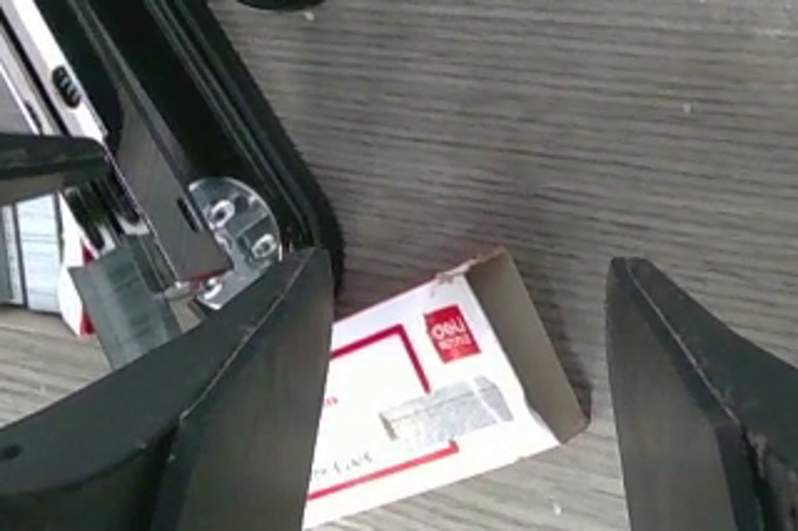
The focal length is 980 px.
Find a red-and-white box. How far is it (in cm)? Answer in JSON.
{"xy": [432, 400], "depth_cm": 18.2}
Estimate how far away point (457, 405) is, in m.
0.18
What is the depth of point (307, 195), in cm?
20.3
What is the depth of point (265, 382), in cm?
10.7
